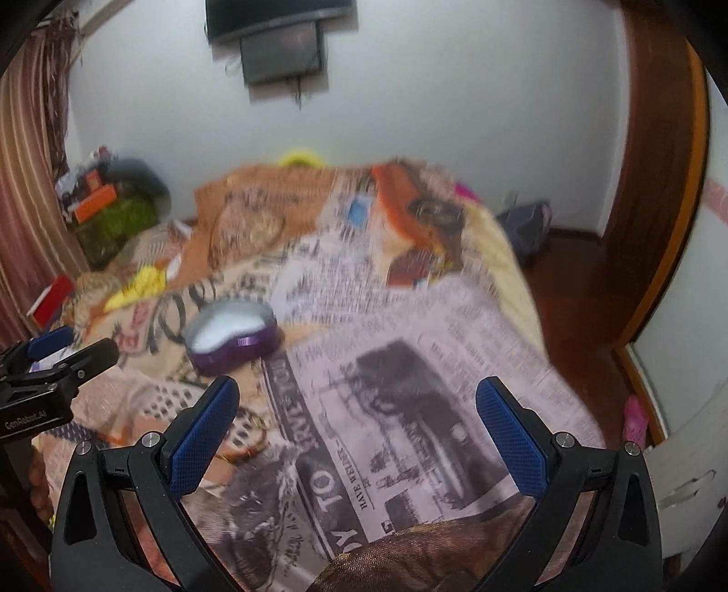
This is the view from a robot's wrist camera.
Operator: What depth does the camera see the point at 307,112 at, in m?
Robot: 1.180
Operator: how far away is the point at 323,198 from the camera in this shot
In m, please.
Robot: 0.644
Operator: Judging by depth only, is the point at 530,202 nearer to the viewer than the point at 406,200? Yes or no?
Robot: no
